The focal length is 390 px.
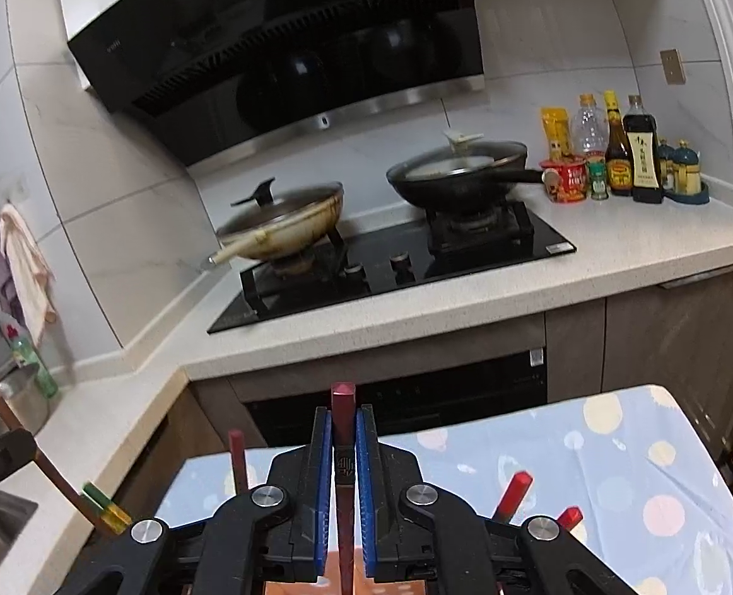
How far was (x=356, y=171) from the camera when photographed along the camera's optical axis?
42.81 inches

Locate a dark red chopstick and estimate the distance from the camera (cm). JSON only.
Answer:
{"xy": [344, 411], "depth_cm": 11.1}

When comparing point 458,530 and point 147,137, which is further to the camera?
point 147,137

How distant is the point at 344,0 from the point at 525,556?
860 millimetres

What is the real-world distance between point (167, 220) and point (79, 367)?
45.9cm

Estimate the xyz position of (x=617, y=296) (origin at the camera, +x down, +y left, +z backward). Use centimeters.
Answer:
(-0.9, -43.1, -57.0)

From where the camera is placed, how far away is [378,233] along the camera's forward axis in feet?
3.507

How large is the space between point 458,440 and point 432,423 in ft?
1.062

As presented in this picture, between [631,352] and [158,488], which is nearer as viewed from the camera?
[158,488]

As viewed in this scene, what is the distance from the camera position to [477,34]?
0.764m

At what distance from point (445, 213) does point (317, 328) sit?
1.265 ft

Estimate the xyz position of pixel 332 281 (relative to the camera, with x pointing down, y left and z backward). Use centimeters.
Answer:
(-3.4, 7.1, -83.1)

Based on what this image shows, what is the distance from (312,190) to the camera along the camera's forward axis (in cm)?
86.7

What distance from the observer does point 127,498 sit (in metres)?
0.466

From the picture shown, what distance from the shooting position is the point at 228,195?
1.144 m

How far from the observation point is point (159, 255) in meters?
0.897

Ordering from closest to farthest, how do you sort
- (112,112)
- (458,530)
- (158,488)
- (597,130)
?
(458,530) → (158,488) → (112,112) → (597,130)

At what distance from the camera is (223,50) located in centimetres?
69.1
